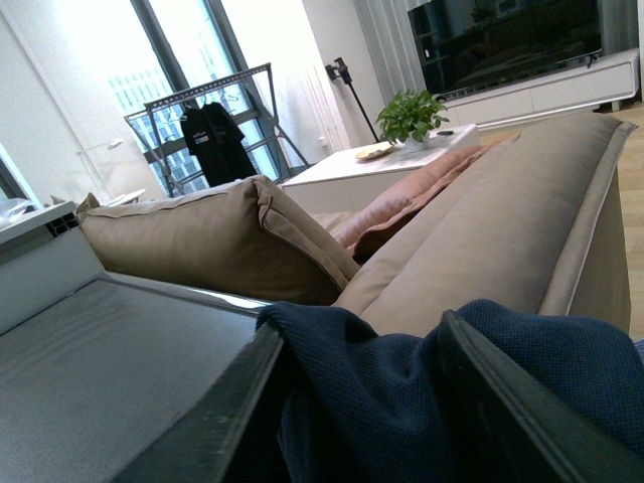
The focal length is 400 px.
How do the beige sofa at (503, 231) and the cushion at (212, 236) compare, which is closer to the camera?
beige sofa
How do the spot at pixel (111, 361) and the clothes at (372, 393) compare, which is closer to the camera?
clothes at (372, 393)
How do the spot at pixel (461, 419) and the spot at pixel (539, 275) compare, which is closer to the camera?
spot at pixel (461, 419)
